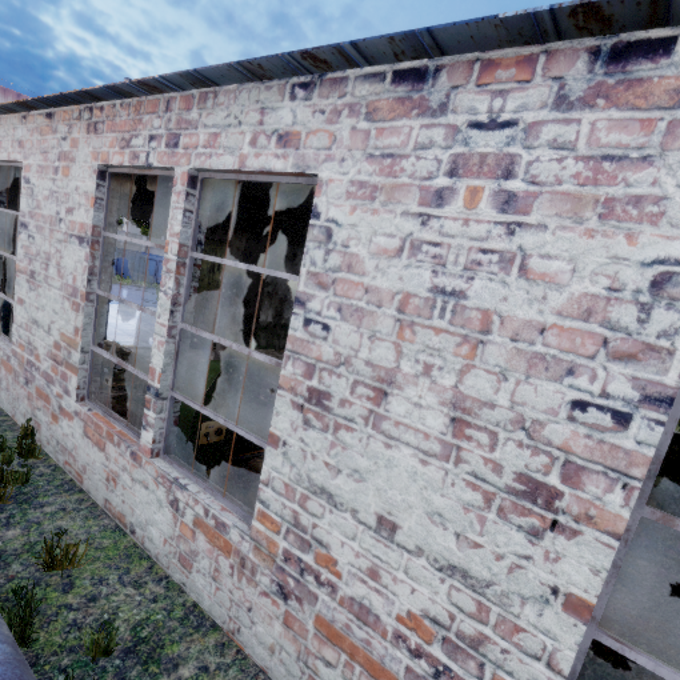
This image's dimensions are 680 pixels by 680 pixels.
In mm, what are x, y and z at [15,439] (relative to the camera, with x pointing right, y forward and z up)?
(-5196, 6765, -1611)

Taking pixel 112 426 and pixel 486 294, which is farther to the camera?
pixel 112 426

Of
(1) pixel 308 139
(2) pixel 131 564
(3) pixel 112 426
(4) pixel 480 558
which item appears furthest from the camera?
(3) pixel 112 426

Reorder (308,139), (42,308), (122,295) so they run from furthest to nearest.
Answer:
(122,295), (42,308), (308,139)

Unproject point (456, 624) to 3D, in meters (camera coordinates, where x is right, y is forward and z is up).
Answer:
(0.76, 2.62, -1.85)

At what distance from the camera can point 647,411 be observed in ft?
6.87

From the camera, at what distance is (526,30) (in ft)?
7.83

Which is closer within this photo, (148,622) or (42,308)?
(148,622)

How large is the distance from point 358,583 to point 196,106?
14.9ft

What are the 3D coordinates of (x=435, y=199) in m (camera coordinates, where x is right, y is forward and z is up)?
(0.61, 2.81, 0.89)

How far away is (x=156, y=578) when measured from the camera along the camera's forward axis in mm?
4487

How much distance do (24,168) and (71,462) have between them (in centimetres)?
469

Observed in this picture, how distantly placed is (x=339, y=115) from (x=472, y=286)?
1.69 m

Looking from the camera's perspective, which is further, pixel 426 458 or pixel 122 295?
pixel 122 295

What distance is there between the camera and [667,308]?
6.79 ft

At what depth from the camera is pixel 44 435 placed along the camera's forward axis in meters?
6.60

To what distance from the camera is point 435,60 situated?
2.84 metres

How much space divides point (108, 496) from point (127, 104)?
4.74 m

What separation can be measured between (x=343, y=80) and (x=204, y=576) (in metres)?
4.61

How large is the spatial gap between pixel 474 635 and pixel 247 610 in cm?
221

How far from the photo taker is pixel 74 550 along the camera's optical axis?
15.3 ft

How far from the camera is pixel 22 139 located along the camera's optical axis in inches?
278

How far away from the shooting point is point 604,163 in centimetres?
226
